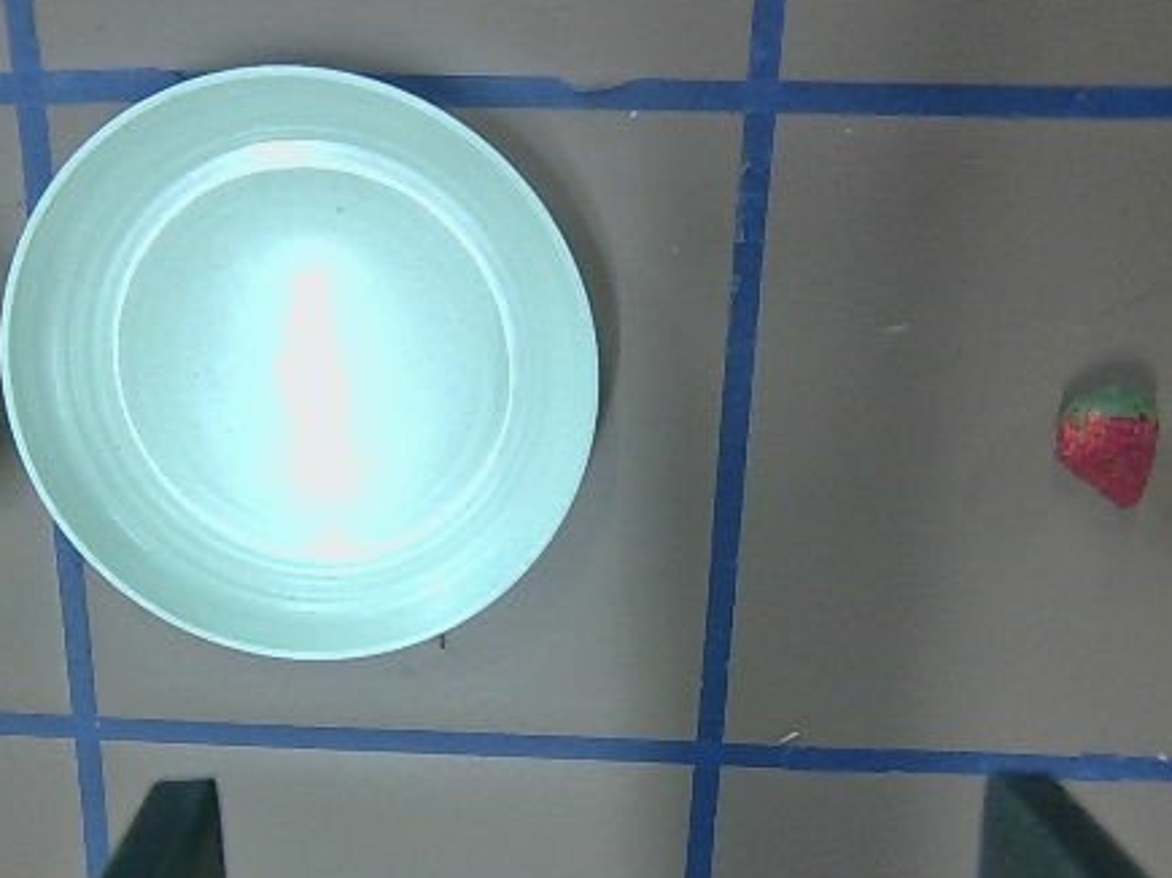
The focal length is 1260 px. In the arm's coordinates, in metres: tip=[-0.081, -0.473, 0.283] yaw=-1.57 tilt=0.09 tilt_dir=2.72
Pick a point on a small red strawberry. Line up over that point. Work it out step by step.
Small red strawberry: at (1108, 429)
Going straight down, the gripper lands at: (593, 381)
Offset right in the image ≈ 0.165 m
Offset up in the image ≈ -0.018 m
Image right, in the arm's axes = (cos(yaw), sin(yaw)) = (cos(-1.57), sin(-1.57)) = (0.001, -1.000)
Image up, in the arm's axes = (-sin(yaw), cos(yaw)) = (1.000, 0.001)
Move = offset right × image right + offset up × image up = 0.165 × (0.001, -1.000) + (-0.018) × (1.000, 0.001) = (-0.018, -0.165) m
Goal = tip + move = (-0.081, -0.473) + (-0.018, -0.165) = (-0.099, -0.638) m
Distance to move = √((-0.018)² + (-0.165)²) = 0.166 m
Lined up to begin with (within 0.02 m)? 0.166 ≥ 0.02, so no
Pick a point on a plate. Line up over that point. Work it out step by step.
Plate: at (300, 335)
Going straight down, the gripper lands at: (593, 381)
Offset right in the image ≈ -0.099 m
Offset up in the image ≈ 0.013 m
Image right, in the arm's axes = (cos(yaw), sin(yaw)) = (cos(-1.57), sin(-1.57)) = (0.001, -1.000)
Image up, in the arm's axes = (-sin(yaw), cos(yaw)) = (1.000, 0.001)
Move = offset right × image right + offset up × image up = -0.099 × (0.001, -1.000) + 0.013 × (1.000, 0.001) = (0.013, 0.099) m
Goal = tip + move = (-0.081, -0.473) + (0.013, 0.099) = (-0.068, -0.374) m
Distance to move = √(0.013² + 0.099²) = 0.100 m
Lined up to begin with (within 0.02 m)? 0.100 ≥ 0.02, so no
